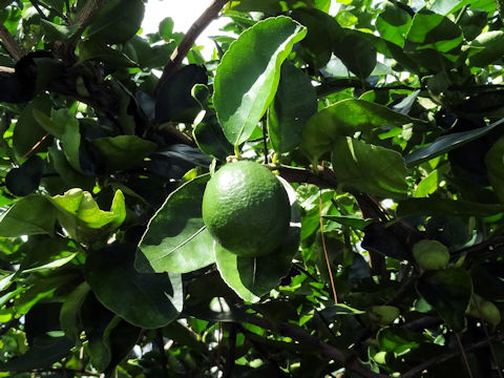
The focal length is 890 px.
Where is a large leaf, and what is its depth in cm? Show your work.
Position in the image: (252, 75)
Edge pixels: (226, 137), (280, 17)
Apparent size = sqrt((280 - 226)^2 + (137 - 17)^2) = 132 px
Physical size ≈ 7.4 cm
Depth = focal length * physical size / apparent size = 890 * 7.4 / 132 = 49.9 cm
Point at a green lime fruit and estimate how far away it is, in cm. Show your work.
Position in the image: (246, 209)
Edge pixels: (227, 164), (265, 254)
Apparent size = sqrt((265 - 227)^2 + (254 - 164)^2) = 98 px
Physical size ≈ 5.1 cm
Depth = focal length * physical size / apparent size = 890 * 5.1 / 98 = 46.3 cm
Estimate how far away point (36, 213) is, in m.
0.551
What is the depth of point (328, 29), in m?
0.646
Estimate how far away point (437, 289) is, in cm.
60.1
